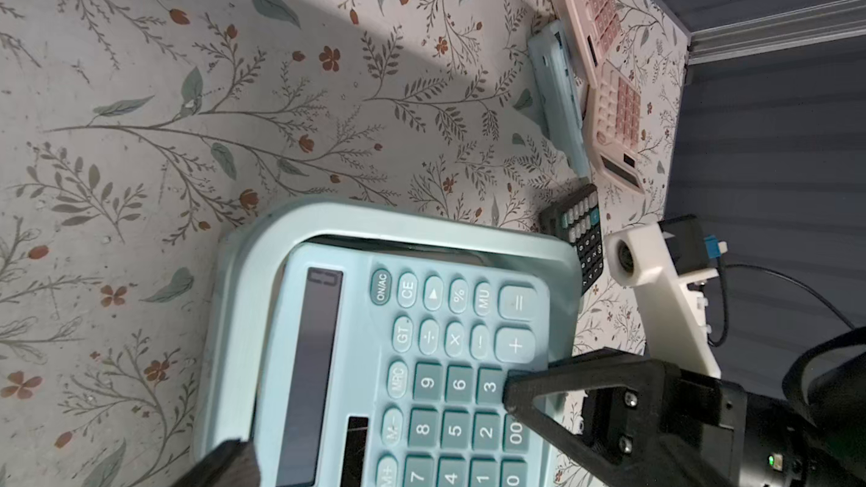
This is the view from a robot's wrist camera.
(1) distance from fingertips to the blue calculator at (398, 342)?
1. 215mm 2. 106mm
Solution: 2
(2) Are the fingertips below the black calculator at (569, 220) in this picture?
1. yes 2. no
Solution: 1
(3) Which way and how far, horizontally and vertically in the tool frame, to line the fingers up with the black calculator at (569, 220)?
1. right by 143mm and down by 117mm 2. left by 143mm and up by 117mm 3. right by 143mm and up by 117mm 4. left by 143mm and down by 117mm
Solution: 1
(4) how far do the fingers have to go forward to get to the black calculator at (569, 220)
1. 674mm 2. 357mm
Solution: 2
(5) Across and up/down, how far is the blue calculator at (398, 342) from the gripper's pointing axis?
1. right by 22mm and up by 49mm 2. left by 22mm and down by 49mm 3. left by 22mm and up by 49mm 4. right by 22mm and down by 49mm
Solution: 2
